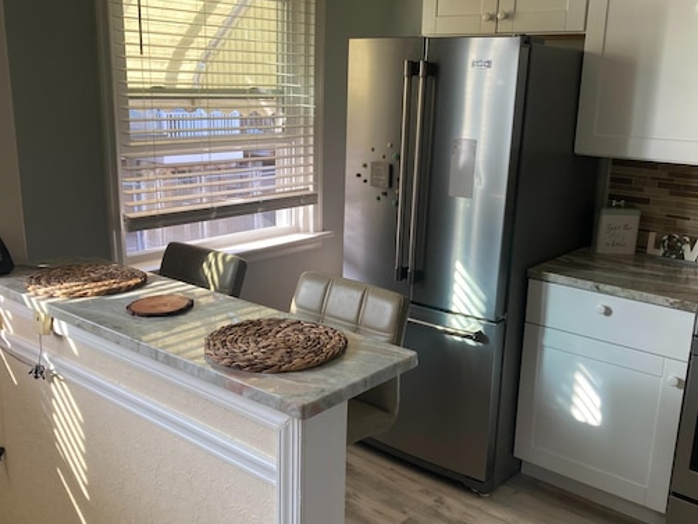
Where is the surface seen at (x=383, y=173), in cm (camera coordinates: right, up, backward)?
(14, 37, -298)

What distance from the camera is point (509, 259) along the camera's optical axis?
270cm

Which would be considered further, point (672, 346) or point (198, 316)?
point (672, 346)

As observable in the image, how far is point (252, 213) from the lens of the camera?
3355 mm

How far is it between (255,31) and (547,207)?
1507 mm

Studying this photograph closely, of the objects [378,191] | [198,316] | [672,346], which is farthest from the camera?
[378,191]

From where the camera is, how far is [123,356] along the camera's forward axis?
1.74 metres

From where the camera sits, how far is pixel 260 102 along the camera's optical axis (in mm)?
3330

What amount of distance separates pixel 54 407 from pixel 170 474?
1.71 ft

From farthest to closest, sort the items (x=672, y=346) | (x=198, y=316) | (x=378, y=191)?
(x=378, y=191), (x=672, y=346), (x=198, y=316)

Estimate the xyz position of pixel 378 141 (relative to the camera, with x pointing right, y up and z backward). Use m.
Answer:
(0.12, 0.50, -2.97)

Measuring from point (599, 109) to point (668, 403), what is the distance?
1.13 m

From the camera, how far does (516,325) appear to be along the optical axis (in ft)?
9.27

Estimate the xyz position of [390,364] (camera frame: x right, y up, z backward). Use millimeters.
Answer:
(88, -219, -1532)

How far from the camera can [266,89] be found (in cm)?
335

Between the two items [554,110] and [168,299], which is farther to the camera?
[554,110]

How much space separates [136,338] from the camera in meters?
1.63

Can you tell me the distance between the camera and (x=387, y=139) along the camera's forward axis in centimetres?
294

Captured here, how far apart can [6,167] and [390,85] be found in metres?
1.45

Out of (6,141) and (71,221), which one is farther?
(71,221)

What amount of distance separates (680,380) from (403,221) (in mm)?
1177

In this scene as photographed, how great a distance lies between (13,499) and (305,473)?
4.61 feet

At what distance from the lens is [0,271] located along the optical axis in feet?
6.94
